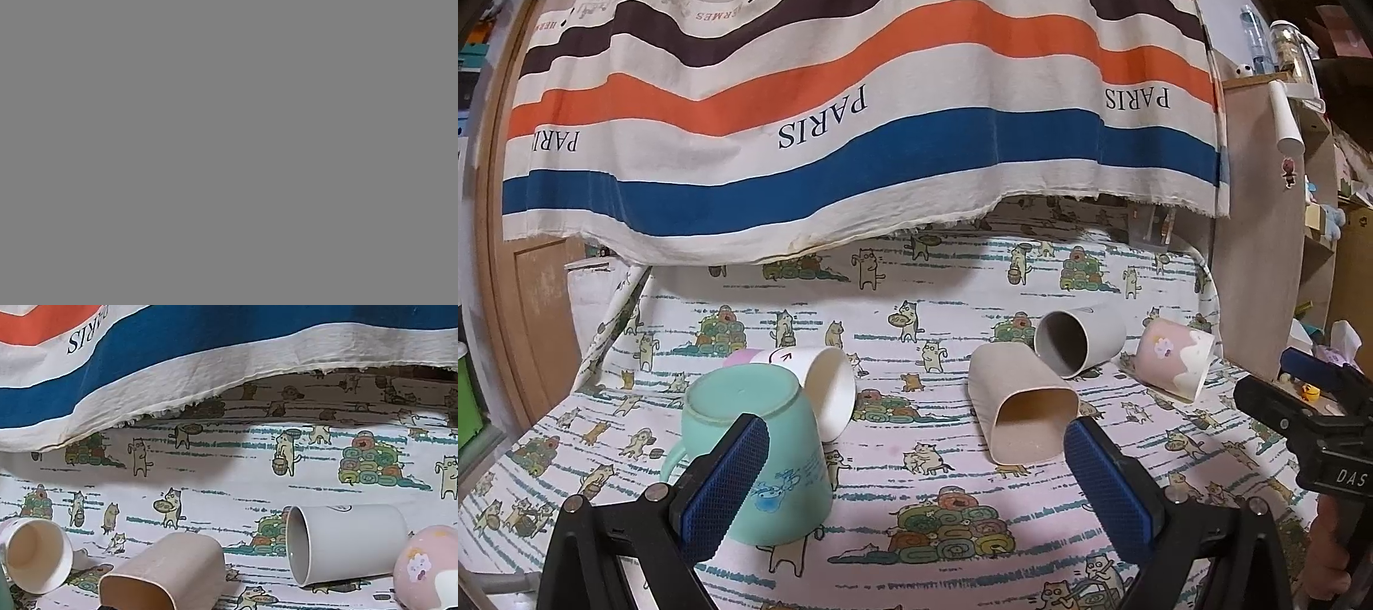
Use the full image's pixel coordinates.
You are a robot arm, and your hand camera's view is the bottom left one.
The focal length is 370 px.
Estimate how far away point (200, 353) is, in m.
0.339
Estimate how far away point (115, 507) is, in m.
0.475
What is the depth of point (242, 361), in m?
0.380
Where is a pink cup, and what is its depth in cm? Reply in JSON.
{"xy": [453, 575], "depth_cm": 25.0}
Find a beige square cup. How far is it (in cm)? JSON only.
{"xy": [167, 590], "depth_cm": 23.7}
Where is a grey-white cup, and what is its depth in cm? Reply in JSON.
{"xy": [344, 542], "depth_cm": 34.1}
